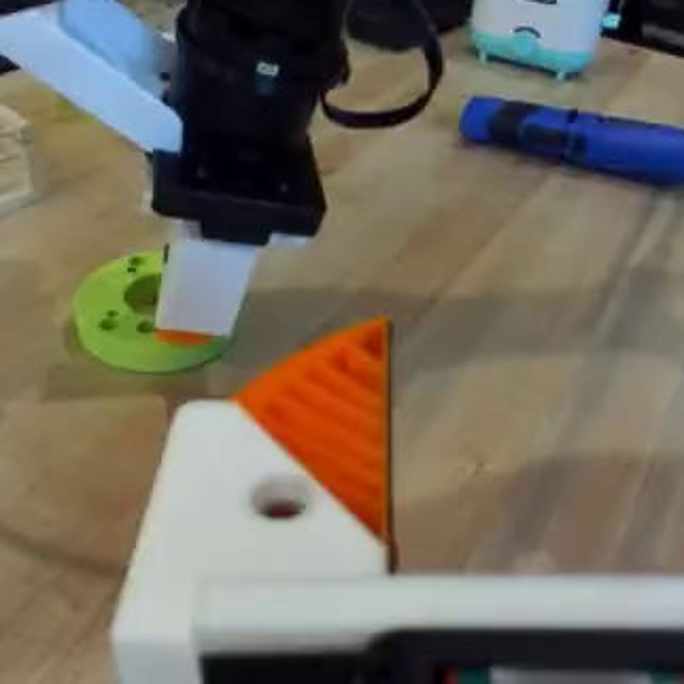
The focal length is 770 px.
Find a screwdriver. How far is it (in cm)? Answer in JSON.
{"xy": [653, 154], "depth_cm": 60.6}
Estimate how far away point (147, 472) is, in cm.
34.9
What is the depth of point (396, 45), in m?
0.808
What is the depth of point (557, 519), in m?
0.352
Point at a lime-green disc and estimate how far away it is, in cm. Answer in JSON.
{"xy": [120, 292], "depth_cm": 41.6}
